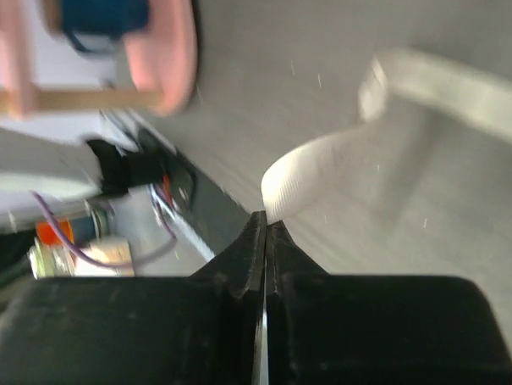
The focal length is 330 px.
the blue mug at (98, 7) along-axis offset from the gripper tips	0.32 m.
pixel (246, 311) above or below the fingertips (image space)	Below.
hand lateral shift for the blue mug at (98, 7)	0.20 m to the left.
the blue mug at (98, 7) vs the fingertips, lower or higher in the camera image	Higher.
